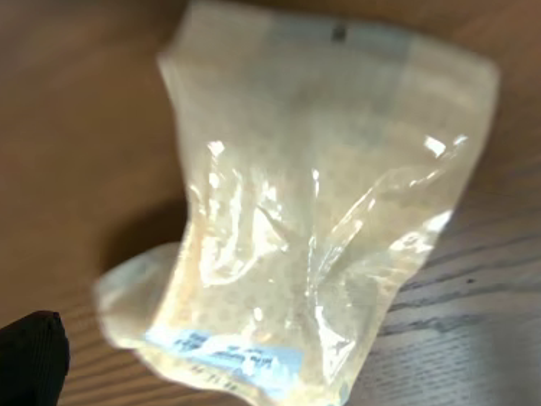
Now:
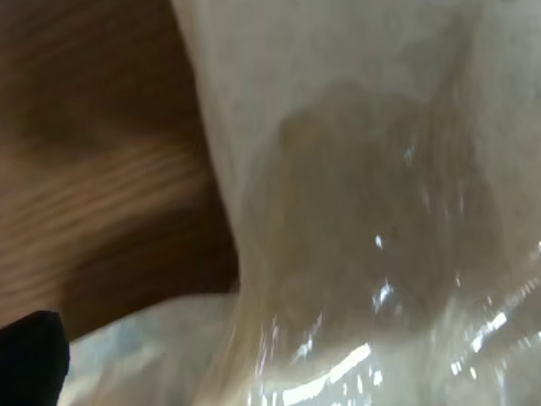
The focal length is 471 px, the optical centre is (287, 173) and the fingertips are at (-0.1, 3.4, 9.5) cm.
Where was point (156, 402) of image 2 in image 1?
[154, 290]
